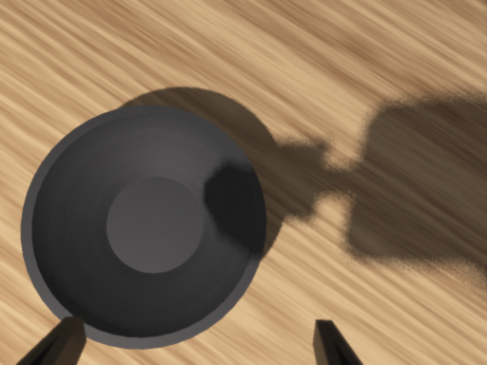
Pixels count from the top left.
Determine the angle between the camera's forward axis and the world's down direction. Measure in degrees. 9
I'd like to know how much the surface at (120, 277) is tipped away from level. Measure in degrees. 38
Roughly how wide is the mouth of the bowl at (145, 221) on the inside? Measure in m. 0.098
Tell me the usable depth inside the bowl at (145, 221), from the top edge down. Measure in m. 0.024
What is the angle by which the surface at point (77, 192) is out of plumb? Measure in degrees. 48
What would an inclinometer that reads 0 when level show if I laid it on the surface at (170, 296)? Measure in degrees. 40
